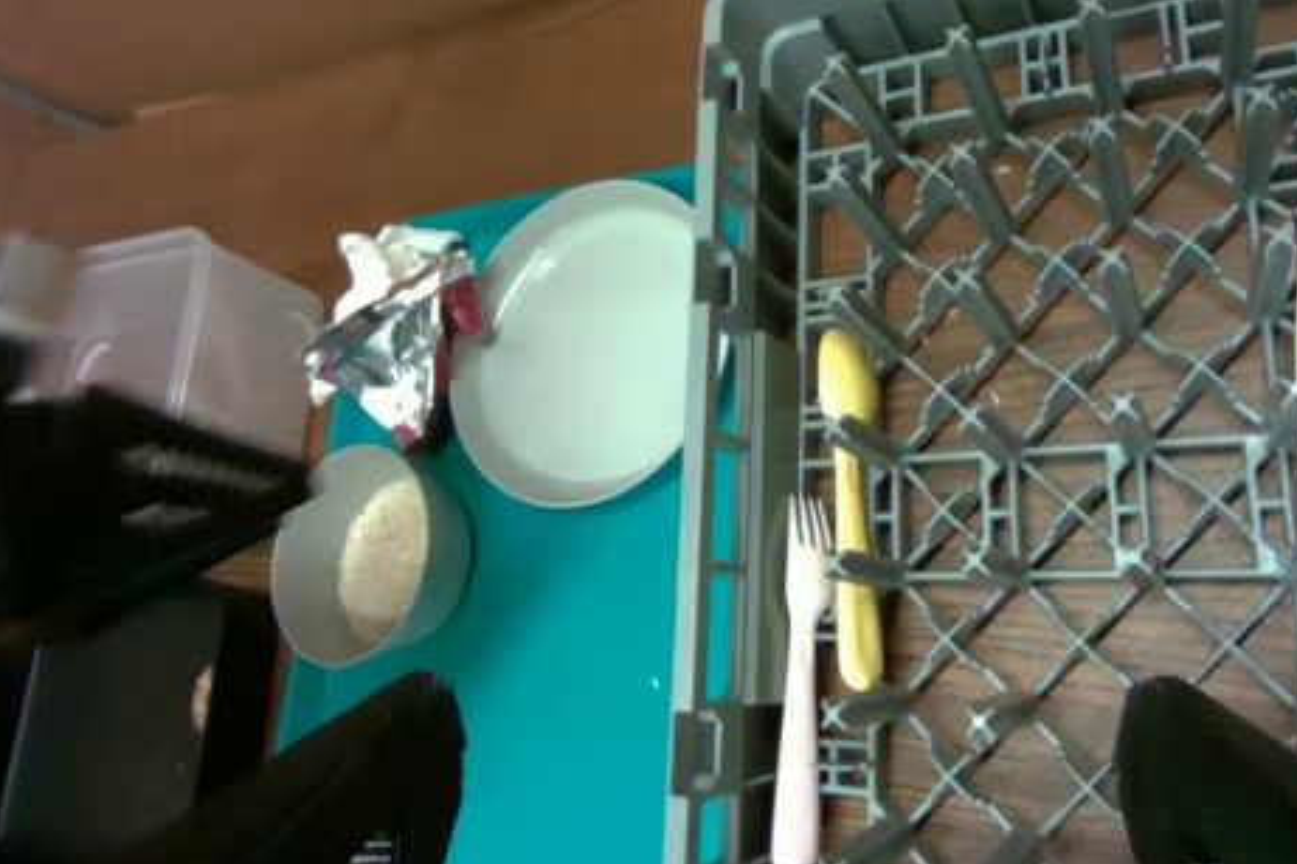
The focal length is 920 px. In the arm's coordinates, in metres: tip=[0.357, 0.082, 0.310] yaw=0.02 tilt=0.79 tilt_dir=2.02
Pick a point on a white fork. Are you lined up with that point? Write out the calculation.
White fork: at (800, 710)
Spot straight below the gripper: (1088, 664)
Error right in the image ~ -0.116 m
Error up in the image ~ -0.020 m
Image right, in the arm's axes = (cos(yaw), sin(yaw)) = (cos(0.02), sin(0.02)) = (1.000, 0.020)
Image up, in the arm's axes = (-sin(yaw), cos(yaw)) = (-0.020, 1.000)
Move = error right * image right + error up * image up = -0.116 * (1.000, 0.020) + (-0.020) * (-0.020, 1.000) = (-0.116, -0.022) m
Goal = tip + move = (0.357, 0.082) + (-0.116, -0.022) = (0.241, 0.060) m
Length of the move = sqrt((-0.116)**2 + (-0.022)**2) = 0.118 m
Lined up (within 0.02 m)? 0.118 >= 0.02, so no
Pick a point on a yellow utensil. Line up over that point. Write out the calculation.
Yellow utensil: at (848, 381)
Spot straight below the gripper: (1088, 664)
Error right in the image ~ -0.092 m
Error up in the image ~ 0.122 m
Image right, in the arm's axes = (cos(yaw), sin(yaw)) = (cos(0.02), sin(0.02)) = (1.000, 0.020)
Image up, in the arm's axes = (-sin(yaw), cos(yaw)) = (-0.020, 1.000)
Move = error right * image right + error up * image up = -0.092 * (1.000, 0.020) + 0.122 * (-0.020, 1.000) = (-0.094, 0.120) m
Goal = tip + move = (0.357, 0.082) + (-0.094, 0.120) = (0.263, 0.202) m
Length of the move = sqrt((-0.094)**2 + 0.120**2) = 0.152 m
Already lined up (within 0.02 m)? 0.152 >= 0.02, so no
